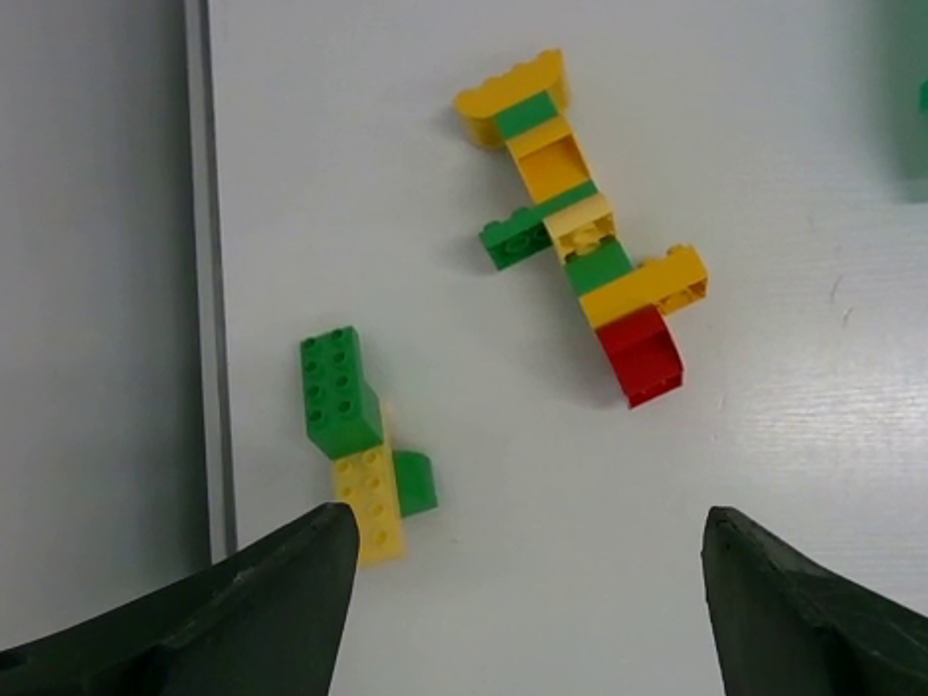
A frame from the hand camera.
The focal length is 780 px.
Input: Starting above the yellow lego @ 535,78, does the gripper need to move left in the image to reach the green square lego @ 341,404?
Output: yes
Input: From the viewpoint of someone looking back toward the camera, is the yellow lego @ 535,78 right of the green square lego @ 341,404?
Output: no
